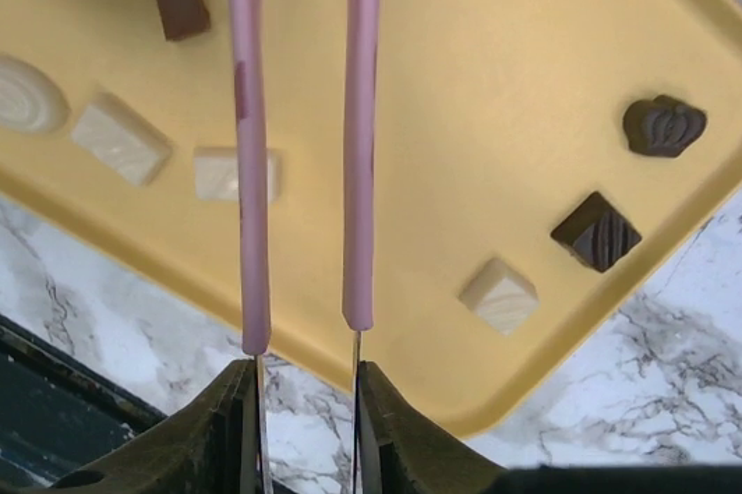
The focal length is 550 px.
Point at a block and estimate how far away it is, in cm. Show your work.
Position in the image: (498, 295)
Edge pixels: (475, 275), (527, 318)
Size in pixels = √((527 − 475)² + (318 − 275)²) = 67 px
Physical size ≈ 3.0 cm
Distance = focal length × physical size / size in pixels = 550 × 3.0 / 67 = 24.6 cm
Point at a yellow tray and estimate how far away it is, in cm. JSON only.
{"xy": [513, 67], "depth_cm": 21.7}
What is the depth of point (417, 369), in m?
0.28
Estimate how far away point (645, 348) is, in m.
0.28
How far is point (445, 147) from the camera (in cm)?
23.1
